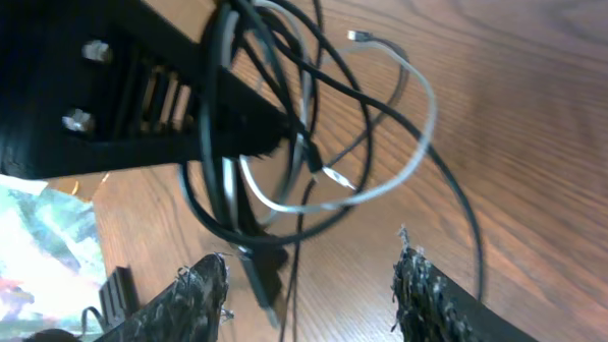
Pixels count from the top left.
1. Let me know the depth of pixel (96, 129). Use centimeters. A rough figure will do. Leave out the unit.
10
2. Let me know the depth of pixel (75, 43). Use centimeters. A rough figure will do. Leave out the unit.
9
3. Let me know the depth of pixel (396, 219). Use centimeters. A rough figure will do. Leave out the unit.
34
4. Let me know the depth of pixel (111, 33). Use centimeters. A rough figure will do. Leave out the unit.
9
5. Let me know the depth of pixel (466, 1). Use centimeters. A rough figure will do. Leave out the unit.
40
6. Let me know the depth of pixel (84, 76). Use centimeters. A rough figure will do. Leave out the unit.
9
